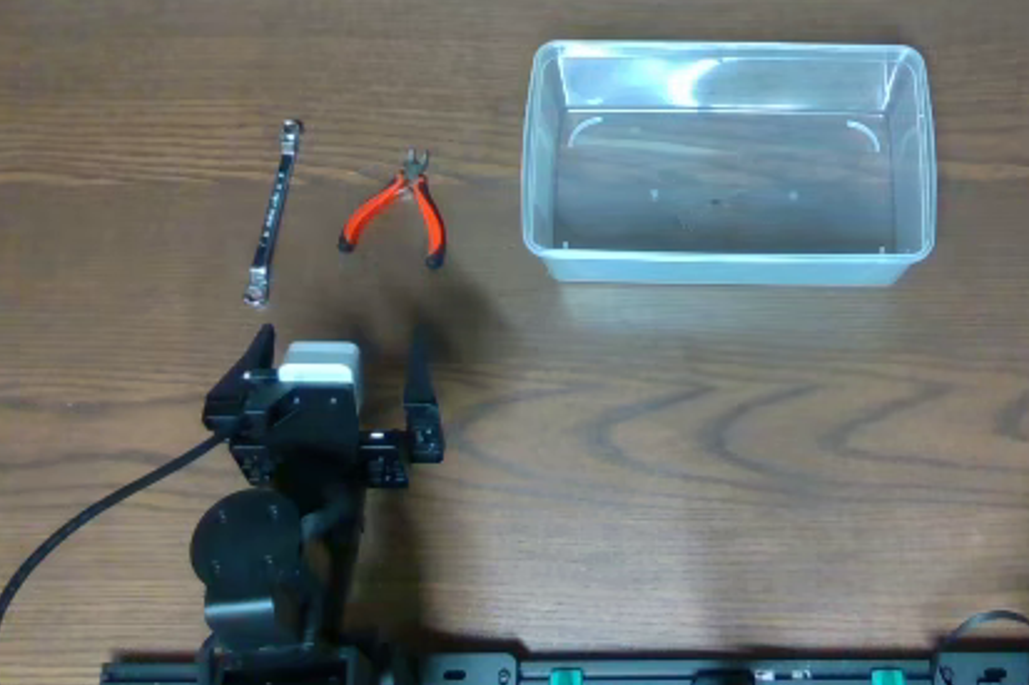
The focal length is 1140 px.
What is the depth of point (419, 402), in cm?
70.9
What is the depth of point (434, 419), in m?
0.719
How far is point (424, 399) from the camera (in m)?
0.711
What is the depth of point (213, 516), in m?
0.593
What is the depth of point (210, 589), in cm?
57.1
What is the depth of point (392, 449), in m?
0.692
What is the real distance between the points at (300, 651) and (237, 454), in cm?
13.9
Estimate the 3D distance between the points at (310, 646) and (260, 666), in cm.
4.6
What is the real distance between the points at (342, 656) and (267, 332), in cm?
22.4
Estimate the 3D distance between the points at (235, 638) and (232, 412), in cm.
15.3
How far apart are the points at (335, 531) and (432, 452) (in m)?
0.092
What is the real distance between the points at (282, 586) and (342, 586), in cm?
8.1
